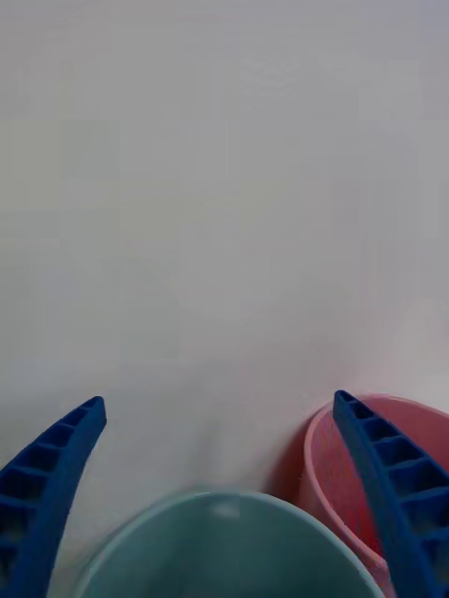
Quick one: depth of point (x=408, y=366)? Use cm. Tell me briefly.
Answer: Relative to the camera, point (x=408, y=366) sits at a depth of 36.0 cm.
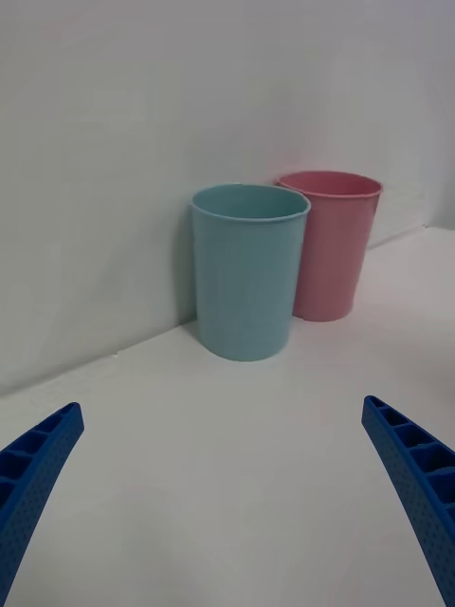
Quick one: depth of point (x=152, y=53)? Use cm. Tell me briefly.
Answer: Relative to the camera, point (x=152, y=53) sits at a depth of 42.9 cm.
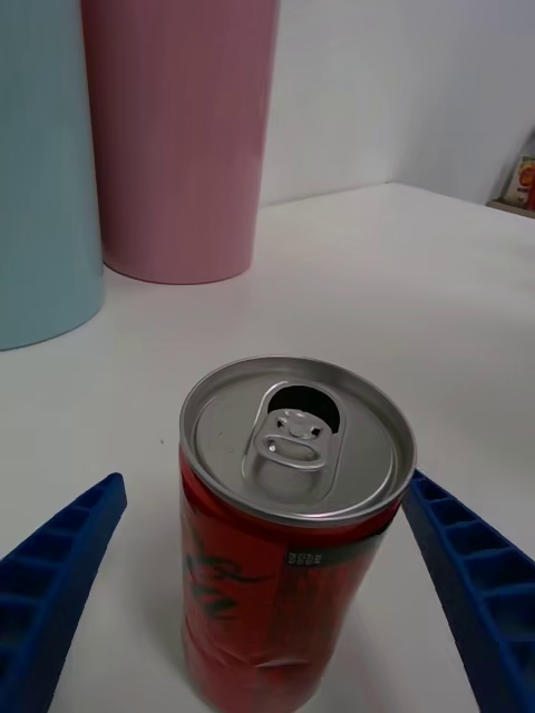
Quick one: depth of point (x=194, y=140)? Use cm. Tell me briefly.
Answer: Relative to the camera, point (x=194, y=140) sits at a depth of 32.1 cm.
